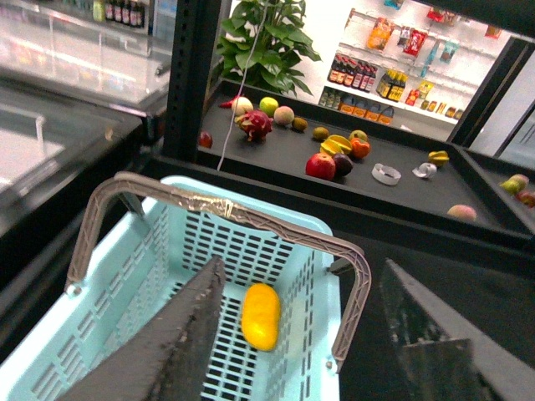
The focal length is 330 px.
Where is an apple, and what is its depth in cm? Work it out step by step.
Pixel: (320, 164)
Opposite edges: (307, 162), (335, 168)
Size in the image = sqrt((335 - 307)^2 + (168 - 162)^2) = 29 px
Physical size: about 9.1 cm
Distance = focal length * physical size / size in the image = 330 * 9.1 / 29 = 103.6 cm
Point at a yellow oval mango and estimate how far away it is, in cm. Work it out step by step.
Pixel: (261, 312)
Opposite edges: (258, 348), (264, 284)
Size in the image = sqrt((264 - 258)^2 + (348 - 284)^2) = 64 px
Physical size: about 11.0 cm
Distance = focal length * physical size / size in the image = 330 * 11.0 / 64 = 56.7 cm
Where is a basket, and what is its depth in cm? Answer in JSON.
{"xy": [155, 250], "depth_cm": 51.1}
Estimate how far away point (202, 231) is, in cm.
58.1
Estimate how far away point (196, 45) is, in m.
0.697
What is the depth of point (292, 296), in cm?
55.3
